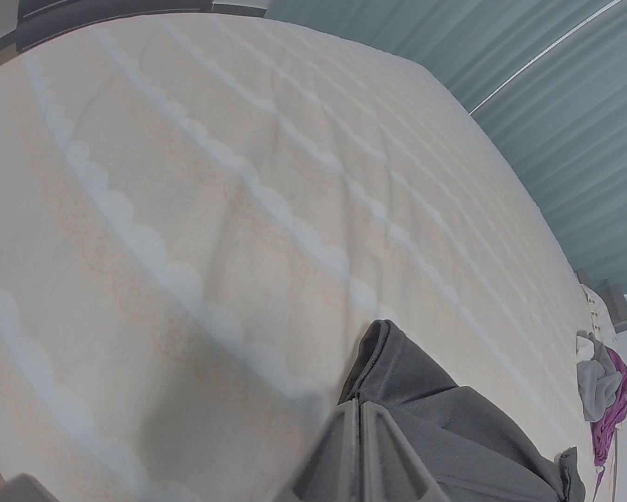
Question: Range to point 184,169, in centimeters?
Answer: 14.5cm

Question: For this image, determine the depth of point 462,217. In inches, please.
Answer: 11.6in

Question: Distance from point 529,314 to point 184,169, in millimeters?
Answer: 473mm

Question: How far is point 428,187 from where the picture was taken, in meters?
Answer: 0.285m

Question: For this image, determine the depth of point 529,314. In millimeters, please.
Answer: 285mm

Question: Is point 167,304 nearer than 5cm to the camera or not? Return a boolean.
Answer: false

